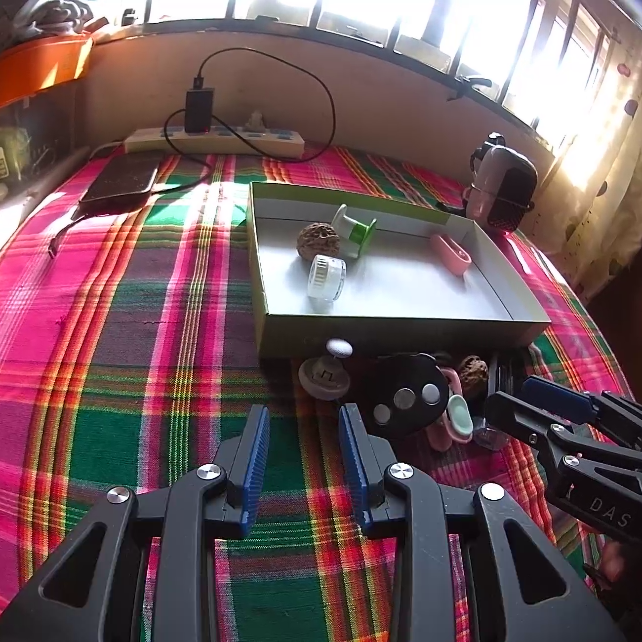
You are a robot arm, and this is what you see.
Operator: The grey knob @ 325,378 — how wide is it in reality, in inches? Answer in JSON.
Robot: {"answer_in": 0.9}
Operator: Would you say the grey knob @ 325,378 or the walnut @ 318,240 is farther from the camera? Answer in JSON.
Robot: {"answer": "walnut"}
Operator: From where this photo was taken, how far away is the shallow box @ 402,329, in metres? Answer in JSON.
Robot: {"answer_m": 0.159}
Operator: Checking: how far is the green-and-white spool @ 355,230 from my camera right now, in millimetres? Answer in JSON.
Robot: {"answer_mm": 224}
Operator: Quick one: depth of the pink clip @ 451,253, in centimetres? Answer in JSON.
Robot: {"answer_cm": 25.4}
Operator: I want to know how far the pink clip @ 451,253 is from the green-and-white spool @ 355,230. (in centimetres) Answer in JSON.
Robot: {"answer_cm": 10.3}
